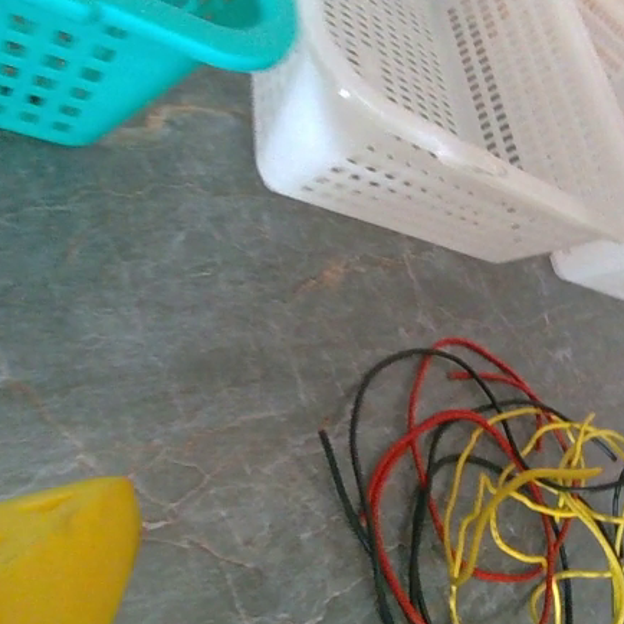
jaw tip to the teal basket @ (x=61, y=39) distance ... 0.164 m
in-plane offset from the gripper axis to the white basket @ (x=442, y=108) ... Right 0.033 m, up 0.009 m
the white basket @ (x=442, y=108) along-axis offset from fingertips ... 0.396 m
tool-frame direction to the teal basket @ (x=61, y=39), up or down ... Up
